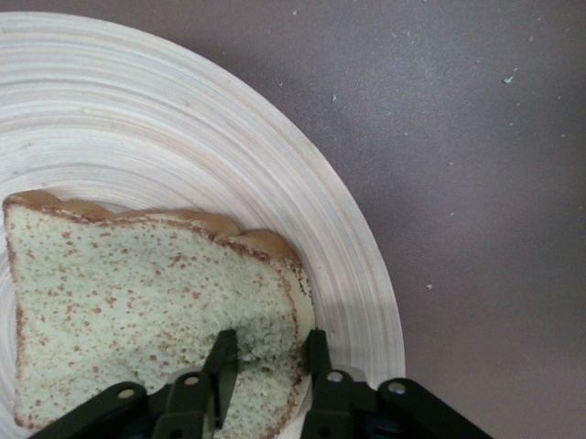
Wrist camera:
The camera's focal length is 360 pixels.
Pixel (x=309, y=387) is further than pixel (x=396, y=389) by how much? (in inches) 1.8 inches
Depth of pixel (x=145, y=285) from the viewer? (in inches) 6.0 inches
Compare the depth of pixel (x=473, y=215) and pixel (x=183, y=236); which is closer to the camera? pixel (x=183, y=236)
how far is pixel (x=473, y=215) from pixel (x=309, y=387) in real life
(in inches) 4.5 inches
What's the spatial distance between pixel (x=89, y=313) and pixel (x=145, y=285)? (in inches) 1.2 inches
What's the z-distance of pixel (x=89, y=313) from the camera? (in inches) 6.2 inches
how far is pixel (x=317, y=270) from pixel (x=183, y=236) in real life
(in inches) 2.2 inches
